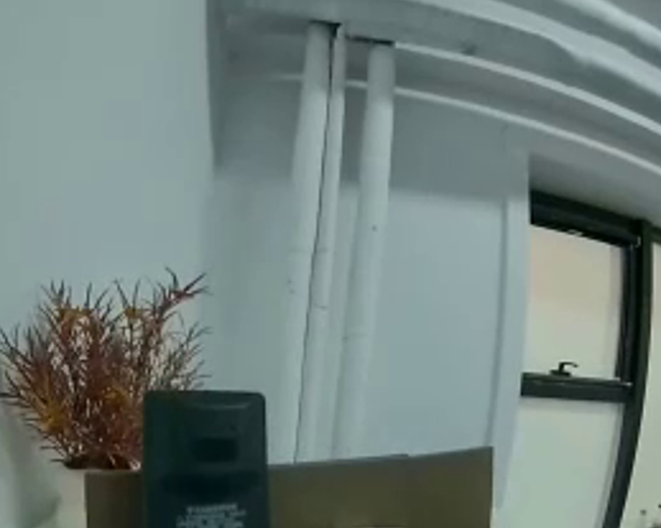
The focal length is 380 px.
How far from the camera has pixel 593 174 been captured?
1.549 metres

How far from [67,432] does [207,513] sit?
0.888 feet

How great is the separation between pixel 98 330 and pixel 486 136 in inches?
59.30

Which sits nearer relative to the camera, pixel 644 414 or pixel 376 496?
pixel 376 496

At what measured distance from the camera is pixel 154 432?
0.120 metres

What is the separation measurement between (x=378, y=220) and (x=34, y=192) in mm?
882

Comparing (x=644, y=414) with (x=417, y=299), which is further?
(x=644, y=414)

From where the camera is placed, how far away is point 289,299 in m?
1.046

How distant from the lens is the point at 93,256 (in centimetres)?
50.2

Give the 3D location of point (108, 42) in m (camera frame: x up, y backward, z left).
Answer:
(0.337, -0.504, 0.304)

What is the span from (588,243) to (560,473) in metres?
1.161

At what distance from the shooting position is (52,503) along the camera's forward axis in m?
0.332

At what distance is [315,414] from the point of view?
3.328 ft

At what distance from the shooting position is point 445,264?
4.415ft

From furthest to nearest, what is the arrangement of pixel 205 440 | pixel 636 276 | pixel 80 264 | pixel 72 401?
pixel 636 276 > pixel 80 264 > pixel 72 401 > pixel 205 440

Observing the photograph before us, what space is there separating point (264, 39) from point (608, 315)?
1.992 m

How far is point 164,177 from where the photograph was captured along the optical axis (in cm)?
80.7

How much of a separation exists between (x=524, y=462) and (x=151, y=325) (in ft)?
5.932

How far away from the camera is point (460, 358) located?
129.4cm

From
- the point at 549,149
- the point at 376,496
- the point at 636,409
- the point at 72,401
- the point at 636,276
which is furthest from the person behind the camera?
the point at 636,276

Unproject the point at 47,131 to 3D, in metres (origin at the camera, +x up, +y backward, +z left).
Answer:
(0.167, -0.383, 0.308)

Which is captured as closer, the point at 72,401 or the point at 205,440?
the point at 205,440

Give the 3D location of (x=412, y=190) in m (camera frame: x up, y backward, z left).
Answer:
(0.261, -1.375, -0.280)
